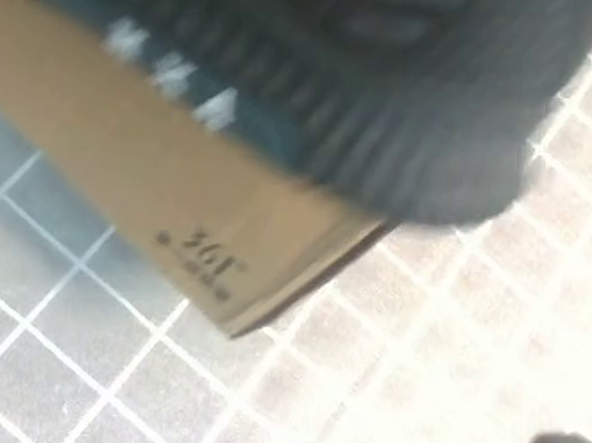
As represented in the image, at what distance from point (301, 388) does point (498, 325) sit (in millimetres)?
122

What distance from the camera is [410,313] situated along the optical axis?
1.808ft

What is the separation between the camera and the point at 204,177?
14.86 inches

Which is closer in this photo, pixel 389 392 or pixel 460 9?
pixel 460 9

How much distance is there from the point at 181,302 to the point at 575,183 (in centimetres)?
25.3

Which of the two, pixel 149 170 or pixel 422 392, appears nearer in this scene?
pixel 149 170

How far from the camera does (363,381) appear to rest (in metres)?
0.525

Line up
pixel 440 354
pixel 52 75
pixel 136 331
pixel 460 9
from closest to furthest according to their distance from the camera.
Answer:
pixel 460 9
pixel 52 75
pixel 136 331
pixel 440 354

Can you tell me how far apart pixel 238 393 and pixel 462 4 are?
0.284m

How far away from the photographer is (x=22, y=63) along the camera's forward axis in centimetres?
38.8

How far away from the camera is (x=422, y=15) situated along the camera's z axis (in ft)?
0.816

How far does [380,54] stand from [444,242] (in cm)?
33.2

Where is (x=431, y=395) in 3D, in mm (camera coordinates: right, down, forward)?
(67, 87, 539)

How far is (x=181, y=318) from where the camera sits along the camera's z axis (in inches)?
19.48

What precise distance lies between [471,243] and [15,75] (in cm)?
28.0

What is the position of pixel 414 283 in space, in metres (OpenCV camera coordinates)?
(0.060, 0.032, 0.559)

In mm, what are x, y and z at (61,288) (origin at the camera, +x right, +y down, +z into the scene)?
(-105, 30, 474)

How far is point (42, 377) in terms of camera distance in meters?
0.456

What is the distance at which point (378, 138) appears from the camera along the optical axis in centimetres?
26.1

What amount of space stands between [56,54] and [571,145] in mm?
353

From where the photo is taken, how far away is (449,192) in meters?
0.276

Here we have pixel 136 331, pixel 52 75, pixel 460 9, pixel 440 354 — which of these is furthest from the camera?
pixel 440 354

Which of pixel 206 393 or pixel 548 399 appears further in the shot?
pixel 548 399
